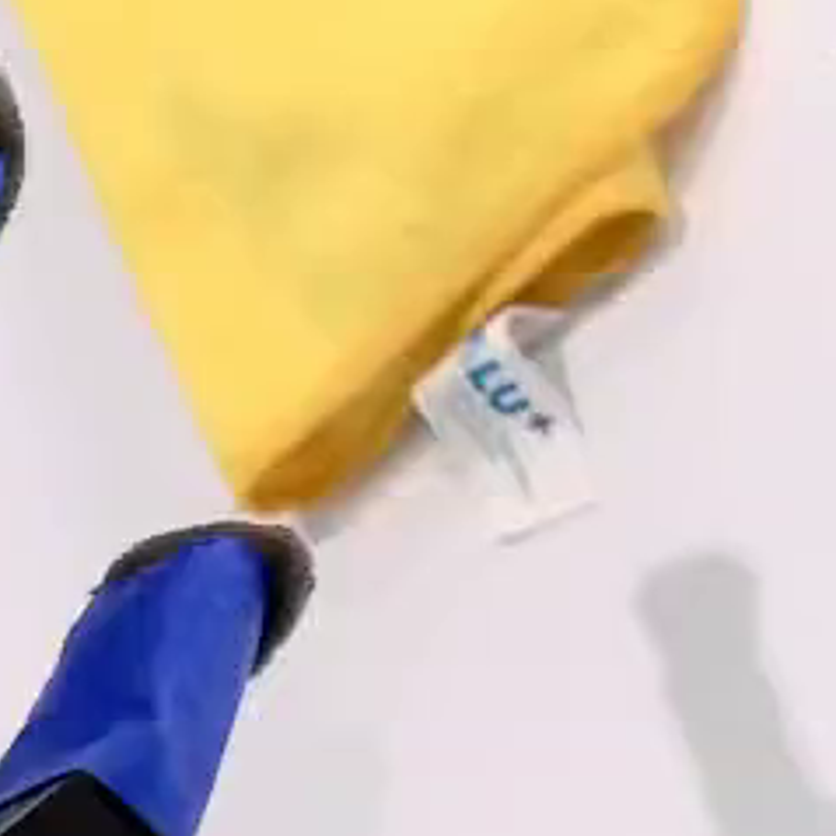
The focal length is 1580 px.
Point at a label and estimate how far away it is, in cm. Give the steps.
Location: (498, 411)
Edges: (473, 337), (574, 513)
Size in pixels = √((574 − 473)² + (513 − 337)²) = 203 px
Actual size ≈ 3.0 cm
Depth = focal length × actual size / size in pixels = 1580 × 3.0 / 203 = 23.3 cm
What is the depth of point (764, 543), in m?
0.21
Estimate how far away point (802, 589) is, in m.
0.21
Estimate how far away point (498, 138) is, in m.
0.23
